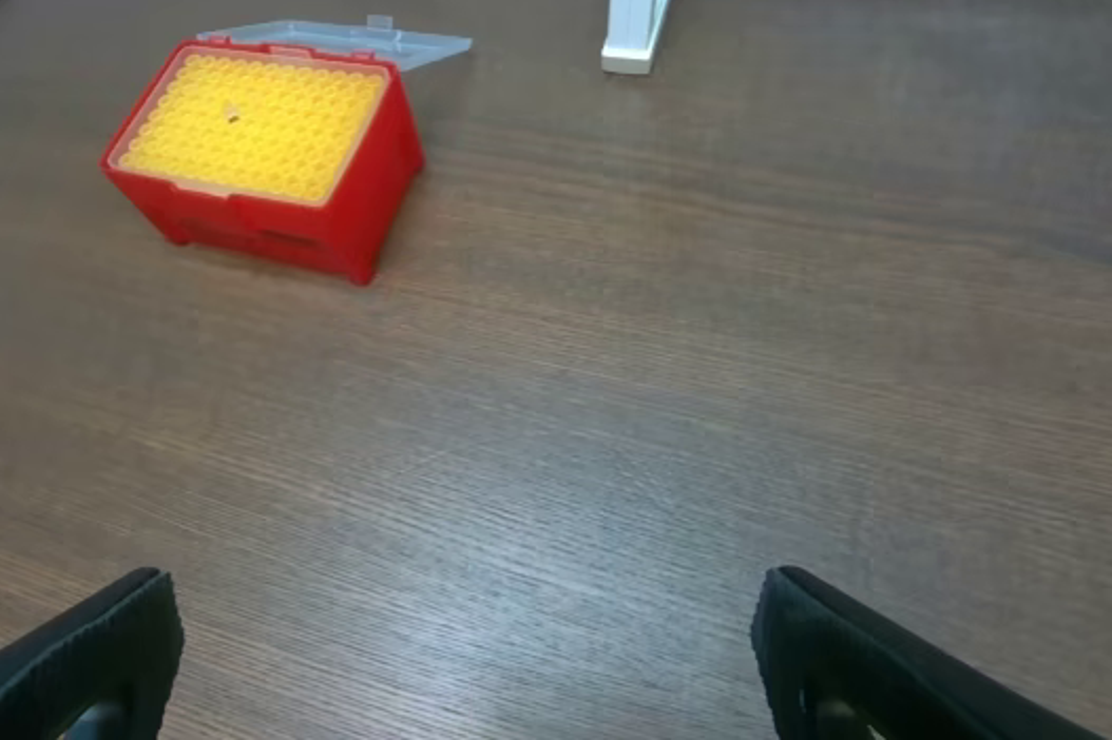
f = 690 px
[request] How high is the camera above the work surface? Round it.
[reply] The lens's height over the work surface is 0.27 m.
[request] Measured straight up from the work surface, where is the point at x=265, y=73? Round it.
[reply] Relative to the work surface, the height of the point at x=265, y=73 is 0.06 m.
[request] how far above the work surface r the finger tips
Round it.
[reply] To bring its tips level with the work surface, the hand must descend 0.17 m.
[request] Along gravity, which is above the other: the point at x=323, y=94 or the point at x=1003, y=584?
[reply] Of the point at x=323, y=94 and the point at x=1003, y=584, the point at x=323, y=94 is higher.
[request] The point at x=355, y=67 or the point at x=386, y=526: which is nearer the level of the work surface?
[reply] The one that's lower is the point at x=386, y=526.
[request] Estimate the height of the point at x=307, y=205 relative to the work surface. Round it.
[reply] Measured up from the work surface, the point at x=307, y=205 is at 0.06 m.
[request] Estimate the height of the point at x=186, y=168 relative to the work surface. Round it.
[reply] Relative to the work surface, the height of the point at x=186, y=168 is 0.06 m.
